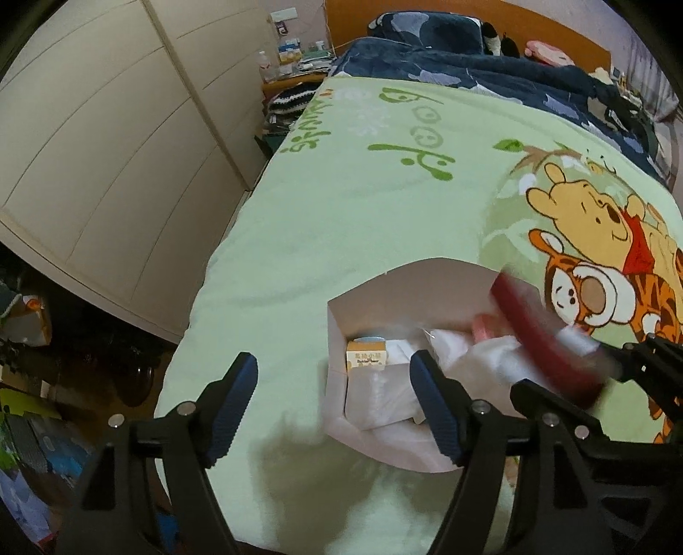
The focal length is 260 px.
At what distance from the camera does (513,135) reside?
1.608ft

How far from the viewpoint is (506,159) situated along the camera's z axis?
1.505ft

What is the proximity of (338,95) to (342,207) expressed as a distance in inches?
19.93

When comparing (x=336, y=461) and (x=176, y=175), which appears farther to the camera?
(x=176, y=175)

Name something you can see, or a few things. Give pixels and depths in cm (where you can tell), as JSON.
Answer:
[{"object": "red stapler", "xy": [542, 337]}, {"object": "open white cardboard box", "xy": [427, 290], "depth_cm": 23.7}, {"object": "green cartoon-print blanket", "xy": [342, 214], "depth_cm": 44.7}, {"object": "dark blue duvet", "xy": [470, 64]}, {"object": "small yellow carton", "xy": [367, 357], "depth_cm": 28.2}, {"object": "bedside shelf", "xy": [279, 87], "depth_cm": 114.7}]

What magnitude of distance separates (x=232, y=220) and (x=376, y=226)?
1059 millimetres

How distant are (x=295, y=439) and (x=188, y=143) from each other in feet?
3.685

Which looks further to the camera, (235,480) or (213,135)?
(213,135)

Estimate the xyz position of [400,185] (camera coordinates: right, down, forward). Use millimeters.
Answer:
(123, -188, 458)

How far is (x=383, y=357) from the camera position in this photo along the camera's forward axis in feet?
0.914

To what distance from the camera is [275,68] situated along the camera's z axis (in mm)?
1168

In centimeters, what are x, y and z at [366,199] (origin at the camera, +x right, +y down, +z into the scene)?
(5.6, -15.6, 45.4)

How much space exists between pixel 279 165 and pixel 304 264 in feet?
0.930

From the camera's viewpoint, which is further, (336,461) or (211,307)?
(211,307)

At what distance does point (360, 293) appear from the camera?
217mm

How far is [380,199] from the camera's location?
449mm

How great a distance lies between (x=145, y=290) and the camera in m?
0.796

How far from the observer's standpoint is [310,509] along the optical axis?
0.841 ft
